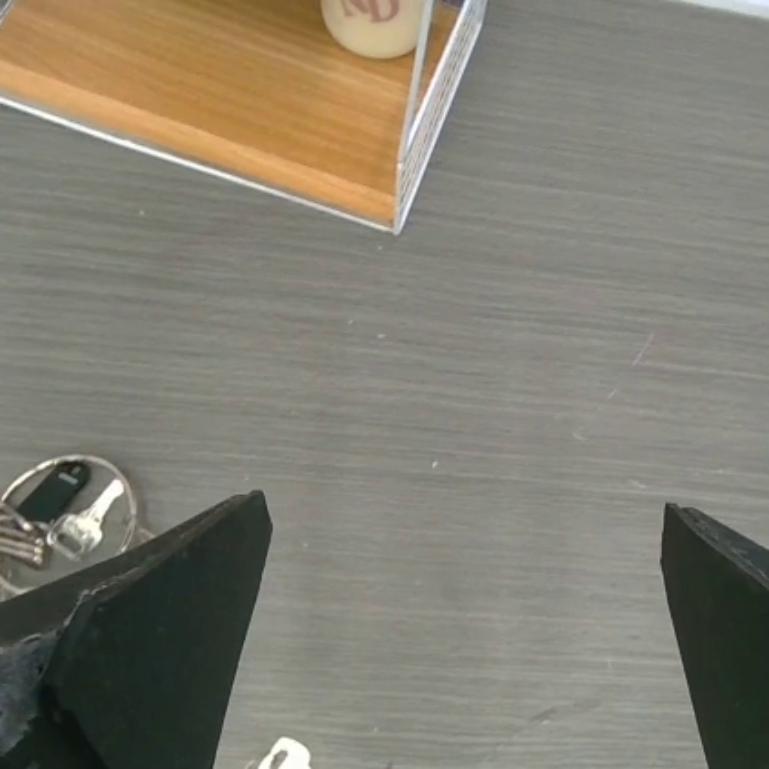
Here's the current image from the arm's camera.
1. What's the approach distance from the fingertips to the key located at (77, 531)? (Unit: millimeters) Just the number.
130
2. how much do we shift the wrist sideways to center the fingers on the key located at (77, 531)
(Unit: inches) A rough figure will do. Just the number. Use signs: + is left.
9
